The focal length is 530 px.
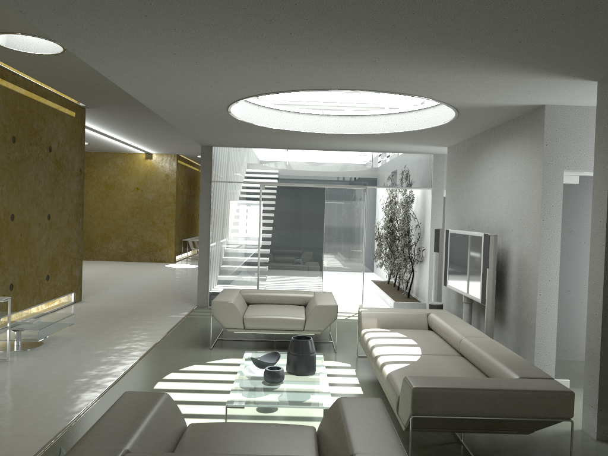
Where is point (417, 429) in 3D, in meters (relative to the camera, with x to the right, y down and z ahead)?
(0.73, 1.30, 3.40)

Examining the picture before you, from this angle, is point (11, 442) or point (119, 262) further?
point (119, 262)

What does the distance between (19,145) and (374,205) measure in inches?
391

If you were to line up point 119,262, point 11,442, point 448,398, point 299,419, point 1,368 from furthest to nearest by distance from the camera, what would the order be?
point 119,262
point 1,368
point 299,419
point 11,442
point 448,398

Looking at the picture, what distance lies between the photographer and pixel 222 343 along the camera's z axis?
6445mm

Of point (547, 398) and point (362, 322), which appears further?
point (362, 322)

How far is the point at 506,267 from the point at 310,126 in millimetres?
3005

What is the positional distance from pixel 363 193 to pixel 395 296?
2286 millimetres

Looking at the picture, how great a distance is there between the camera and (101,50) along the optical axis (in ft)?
12.0

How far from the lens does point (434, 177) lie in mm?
8873

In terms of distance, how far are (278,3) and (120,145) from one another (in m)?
12.5

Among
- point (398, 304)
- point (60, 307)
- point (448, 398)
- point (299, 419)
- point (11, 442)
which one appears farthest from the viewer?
point (398, 304)

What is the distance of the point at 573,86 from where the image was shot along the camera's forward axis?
4.21 m

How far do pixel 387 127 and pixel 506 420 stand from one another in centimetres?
429

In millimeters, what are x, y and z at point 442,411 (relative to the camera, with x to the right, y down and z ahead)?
(851, 1124, 3231)

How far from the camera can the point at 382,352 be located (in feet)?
15.3

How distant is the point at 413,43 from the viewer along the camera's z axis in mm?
3284

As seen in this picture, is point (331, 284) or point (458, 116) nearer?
point (458, 116)

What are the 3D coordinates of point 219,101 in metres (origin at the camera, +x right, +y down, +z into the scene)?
(-0.83, -1.25, 5.23)

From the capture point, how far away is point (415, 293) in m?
9.86

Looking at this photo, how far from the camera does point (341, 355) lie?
19.8ft

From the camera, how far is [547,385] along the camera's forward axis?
333 cm

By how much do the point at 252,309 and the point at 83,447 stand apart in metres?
4.25
